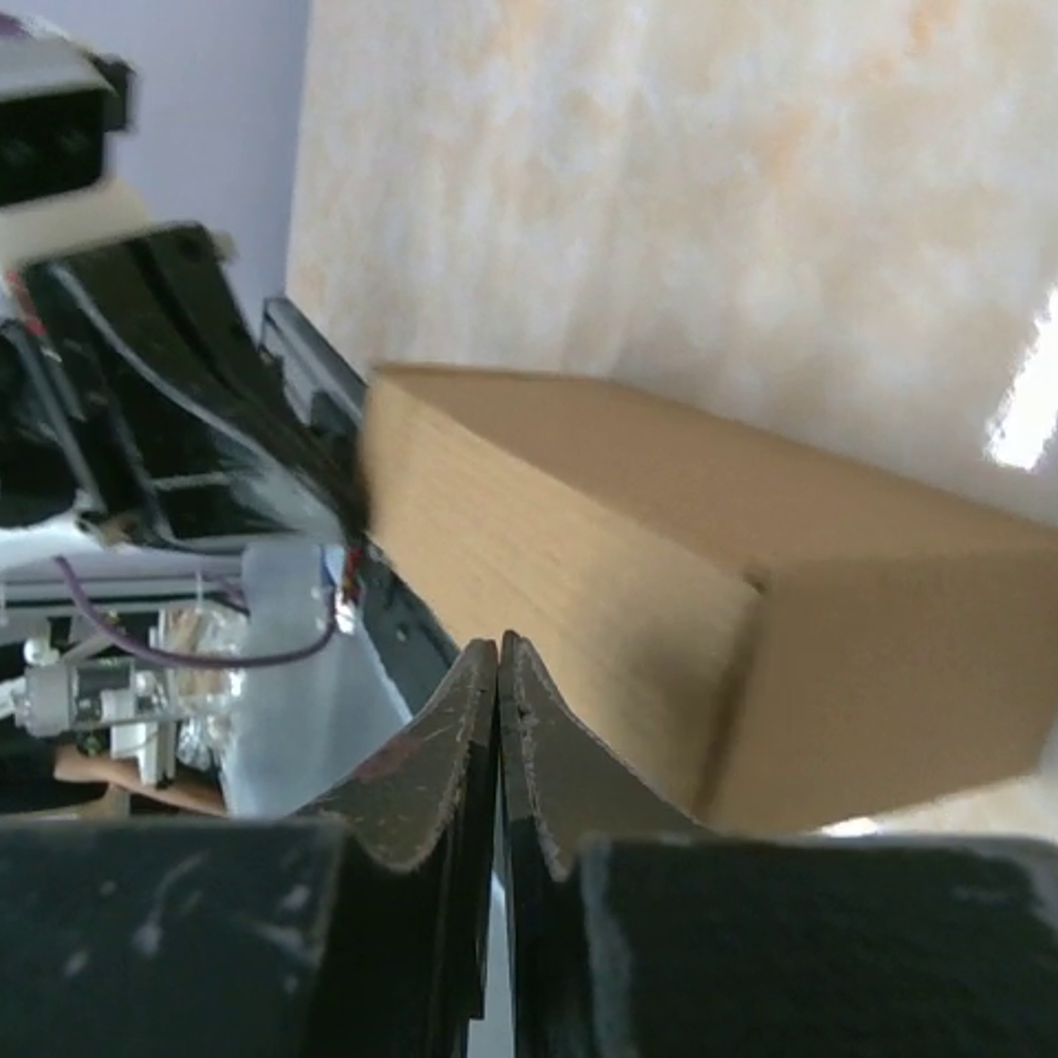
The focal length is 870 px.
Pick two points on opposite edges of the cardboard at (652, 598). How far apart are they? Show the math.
True size: about 17.9 cm
Edges: (373, 504), (1045, 732)
Size in the image = sqrt((1045 - 373)^2 + (732 - 504)^2) = 710 px
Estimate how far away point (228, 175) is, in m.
0.725
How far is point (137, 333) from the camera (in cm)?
26.7
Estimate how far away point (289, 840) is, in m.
0.033
